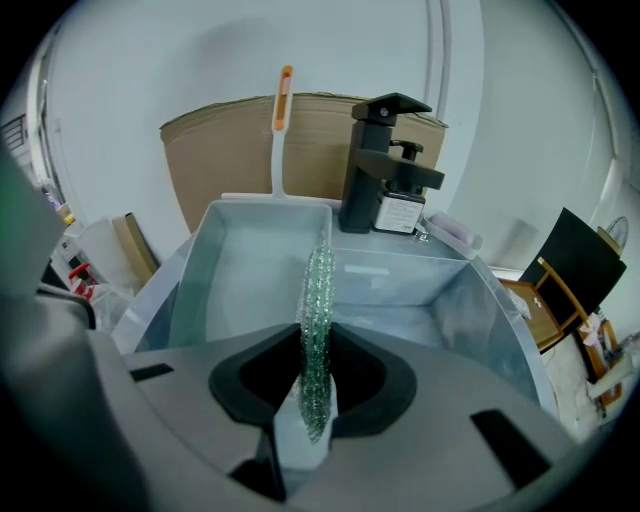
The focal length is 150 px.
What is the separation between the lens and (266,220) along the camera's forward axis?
18.7cm

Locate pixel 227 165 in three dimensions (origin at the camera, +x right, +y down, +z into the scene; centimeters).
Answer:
(-19.1, -17.8, 26.4)

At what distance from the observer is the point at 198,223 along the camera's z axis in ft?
1.18

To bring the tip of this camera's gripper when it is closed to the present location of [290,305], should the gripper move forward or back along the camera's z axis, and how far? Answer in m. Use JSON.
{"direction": "forward", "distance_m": 0.056}

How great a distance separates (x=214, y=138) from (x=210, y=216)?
206mm

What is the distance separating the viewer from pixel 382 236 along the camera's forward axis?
22.6cm

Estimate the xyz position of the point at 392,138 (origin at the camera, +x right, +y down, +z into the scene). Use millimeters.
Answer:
(129, -196, 212)

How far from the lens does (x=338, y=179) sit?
26.9 centimetres

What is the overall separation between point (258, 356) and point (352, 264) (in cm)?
17.4

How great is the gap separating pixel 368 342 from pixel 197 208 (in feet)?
1.52

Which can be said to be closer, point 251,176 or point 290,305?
point 290,305

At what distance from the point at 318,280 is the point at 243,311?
115 mm

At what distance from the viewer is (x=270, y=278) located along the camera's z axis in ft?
0.57

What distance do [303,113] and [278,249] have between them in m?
0.23

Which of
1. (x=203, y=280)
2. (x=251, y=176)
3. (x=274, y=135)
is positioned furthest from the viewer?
(x=251, y=176)

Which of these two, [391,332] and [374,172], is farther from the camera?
[391,332]

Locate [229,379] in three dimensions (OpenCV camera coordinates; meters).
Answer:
(-0.031, 0.044, 0.038)

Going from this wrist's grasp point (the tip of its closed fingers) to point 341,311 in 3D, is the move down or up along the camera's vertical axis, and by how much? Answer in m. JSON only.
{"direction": "down", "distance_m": 0.059}

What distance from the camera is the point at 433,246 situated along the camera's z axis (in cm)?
22.1

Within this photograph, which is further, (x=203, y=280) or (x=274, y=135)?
(x=274, y=135)

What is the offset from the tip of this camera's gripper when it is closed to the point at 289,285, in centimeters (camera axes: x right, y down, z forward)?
(-2.7, -1.2, 6.5)

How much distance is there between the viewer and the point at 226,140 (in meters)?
0.23

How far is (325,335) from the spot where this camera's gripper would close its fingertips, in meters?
0.02

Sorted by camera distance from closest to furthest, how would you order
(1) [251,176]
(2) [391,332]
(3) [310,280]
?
(3) [310,280] < (2) [391,332] < (1) [251,176]

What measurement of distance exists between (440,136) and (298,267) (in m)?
0.34

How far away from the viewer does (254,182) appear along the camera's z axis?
28.5 cm

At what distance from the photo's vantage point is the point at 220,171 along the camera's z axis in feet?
0.89
